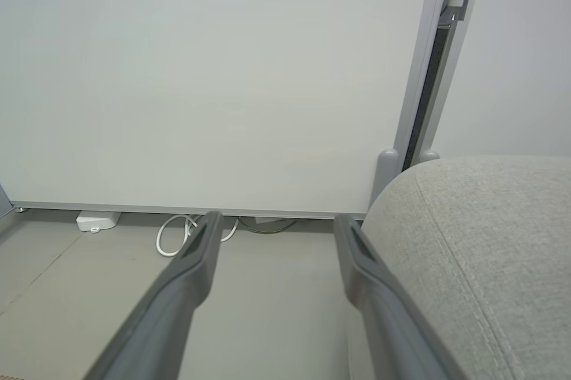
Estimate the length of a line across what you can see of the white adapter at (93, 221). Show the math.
Physical span ≈ 10.0 cm
Edges: (76, 221), (116, 223)
Span in pixels = sqrt((116 - 76)^2 + (223 - 221)^2) = 40 px
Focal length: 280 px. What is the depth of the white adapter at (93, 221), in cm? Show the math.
Distance from the camera = focal length * physical span / span in pixels = 280 * 10.0 / 40 = 70.0 cm
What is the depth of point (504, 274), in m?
0.164
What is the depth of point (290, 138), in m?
0.575
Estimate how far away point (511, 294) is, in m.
0.154
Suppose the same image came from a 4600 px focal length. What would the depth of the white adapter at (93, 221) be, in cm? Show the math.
Distance from the camera = focal length * physical span / span in pixels = 4600 * 10.0 / 40 = 1150.0 cm
